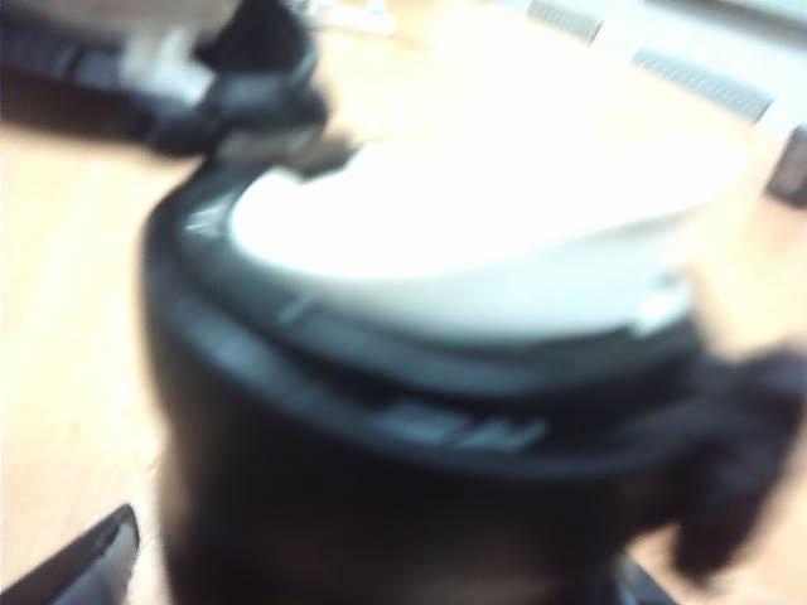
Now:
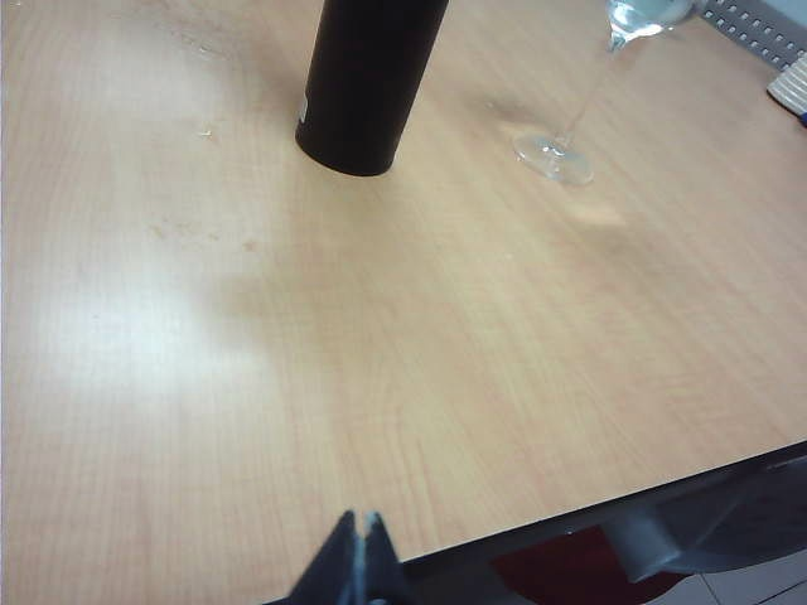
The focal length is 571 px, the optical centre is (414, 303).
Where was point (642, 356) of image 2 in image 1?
out of view
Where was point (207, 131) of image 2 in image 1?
out of view
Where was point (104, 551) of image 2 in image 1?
out of view
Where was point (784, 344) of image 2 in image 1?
out of view
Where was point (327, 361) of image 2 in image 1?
out of view
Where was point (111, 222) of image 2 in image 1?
out of view
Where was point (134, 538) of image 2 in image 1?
out of view
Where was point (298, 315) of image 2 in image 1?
out of view
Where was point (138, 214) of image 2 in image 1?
out of view
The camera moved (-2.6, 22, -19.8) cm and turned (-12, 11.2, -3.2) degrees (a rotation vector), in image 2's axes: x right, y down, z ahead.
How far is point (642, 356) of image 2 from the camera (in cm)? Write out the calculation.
In image 1: out of view, so can't triangulate
Depth by eye: about 33.6 cm
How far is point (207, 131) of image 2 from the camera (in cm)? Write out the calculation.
In image 1: out of view, so can't triangulate
Depth by eye: about 35.7 cm
